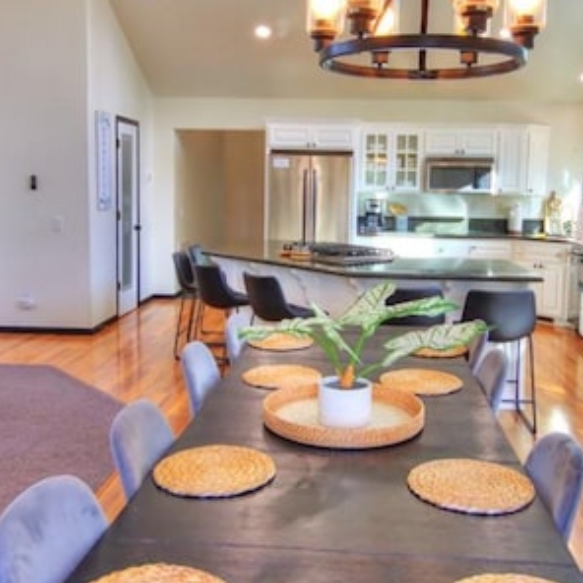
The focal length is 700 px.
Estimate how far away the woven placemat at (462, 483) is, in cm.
161.2
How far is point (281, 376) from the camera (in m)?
2.479
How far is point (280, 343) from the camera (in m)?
2.988
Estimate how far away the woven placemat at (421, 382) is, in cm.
245.7
